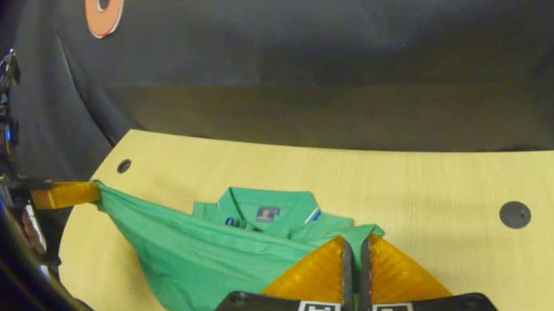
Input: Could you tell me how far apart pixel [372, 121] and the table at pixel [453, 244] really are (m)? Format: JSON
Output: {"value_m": 0.240}
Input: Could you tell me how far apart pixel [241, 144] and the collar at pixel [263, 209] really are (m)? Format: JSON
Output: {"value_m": 0.193}
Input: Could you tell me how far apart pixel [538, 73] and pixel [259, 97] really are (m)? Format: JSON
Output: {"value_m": 0.402}
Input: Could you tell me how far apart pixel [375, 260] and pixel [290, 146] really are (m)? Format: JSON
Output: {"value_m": 0.408}
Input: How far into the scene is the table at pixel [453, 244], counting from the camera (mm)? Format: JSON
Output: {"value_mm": 263}
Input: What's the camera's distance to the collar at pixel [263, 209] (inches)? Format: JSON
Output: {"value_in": 16.1}
